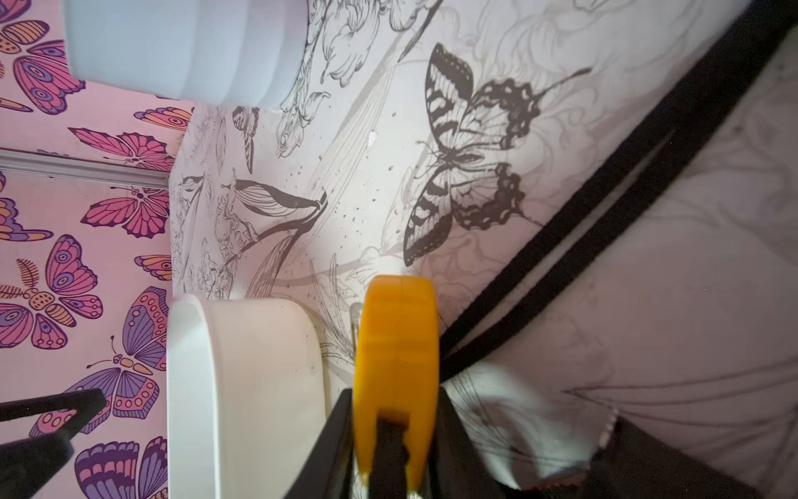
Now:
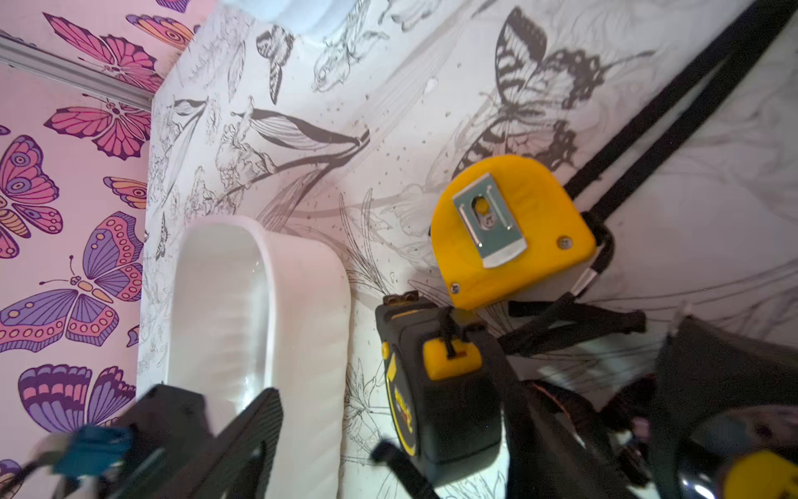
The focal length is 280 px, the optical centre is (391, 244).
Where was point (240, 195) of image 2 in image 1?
[235, 265]
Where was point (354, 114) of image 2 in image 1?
[312, 176]
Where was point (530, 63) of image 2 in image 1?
[460, 102]
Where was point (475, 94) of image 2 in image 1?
[412, 143]
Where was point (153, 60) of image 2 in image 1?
[164, 145]
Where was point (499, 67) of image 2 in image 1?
[431, 111]
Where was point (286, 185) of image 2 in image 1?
[267, 253]
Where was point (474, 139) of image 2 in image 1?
[419, 192]
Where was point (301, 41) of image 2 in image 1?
[264, 110]
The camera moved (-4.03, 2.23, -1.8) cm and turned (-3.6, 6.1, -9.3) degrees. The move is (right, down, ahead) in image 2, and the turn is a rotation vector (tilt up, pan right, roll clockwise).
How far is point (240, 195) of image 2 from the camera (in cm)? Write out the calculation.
Same point in image 1: (235, 265)
Lens distortion: small
Without the rotation = (235, 265) rotated by (3.6, -6.1, 9.3) degrees = (193, 219)
Disparity in x = 193 - 240 = -47 px
Pixels from centre = 193 - 391 = -198 px
Depth = (focal length × move right - pixels from centre × move ahead) / disparity = (280 × (-4.03) - (-198) × (-1.8)) / (-47) = (-1128.4 - 356.4) / (-47) = -1484.8 / (-47) = 31.6 cm
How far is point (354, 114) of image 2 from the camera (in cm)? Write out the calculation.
Same point in image 1: (312, 176)
Lens distortion: small, but non-square pixels can throw off triangulation
Depth ≈ 20.7 cm
